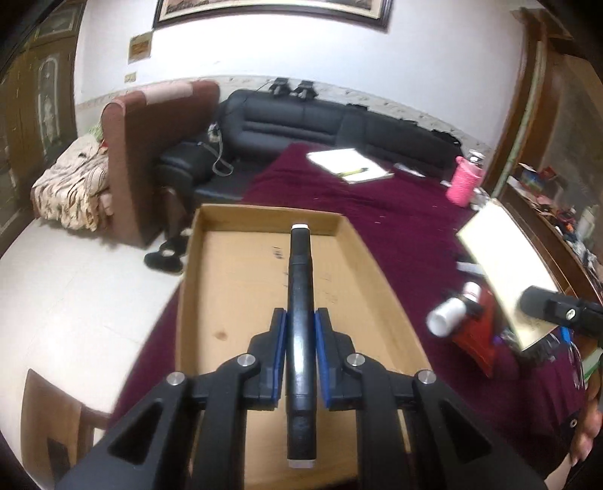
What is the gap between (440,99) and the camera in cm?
124.6

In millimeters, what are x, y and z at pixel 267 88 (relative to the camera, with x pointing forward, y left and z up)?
(1354, 243, 1195)

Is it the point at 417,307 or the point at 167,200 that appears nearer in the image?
the point at 417,307

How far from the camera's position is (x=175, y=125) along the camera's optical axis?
1.07m

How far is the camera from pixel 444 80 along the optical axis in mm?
1134

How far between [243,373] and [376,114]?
5.561 ft

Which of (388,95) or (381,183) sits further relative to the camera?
(388,95)

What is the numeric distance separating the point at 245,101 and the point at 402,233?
142.8 cm

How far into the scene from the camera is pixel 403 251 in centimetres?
36.0

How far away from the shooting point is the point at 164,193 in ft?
3.65

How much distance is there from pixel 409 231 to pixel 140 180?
4.103 ft

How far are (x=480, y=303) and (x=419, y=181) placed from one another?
0.51 m

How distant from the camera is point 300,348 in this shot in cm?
9.7

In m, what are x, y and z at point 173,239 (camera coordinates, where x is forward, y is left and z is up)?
(1.233, 0.755, 0.081)

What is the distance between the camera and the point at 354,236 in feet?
1.02

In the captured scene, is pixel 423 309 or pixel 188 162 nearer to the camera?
pixel 423 309

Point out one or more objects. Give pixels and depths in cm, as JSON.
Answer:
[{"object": "white bottle", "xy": [448, 314], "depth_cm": 23.4}, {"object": "black marker pen", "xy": [300, 320], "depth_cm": 10.5}, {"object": "pink bottle sleeve", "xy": [465, 179], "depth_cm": 53.8}, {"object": "open cardboard tray", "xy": [234, 286], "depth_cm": 23.6}, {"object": "worktop", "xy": [396, 225], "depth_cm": 41.5}]

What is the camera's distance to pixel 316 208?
0.40 m
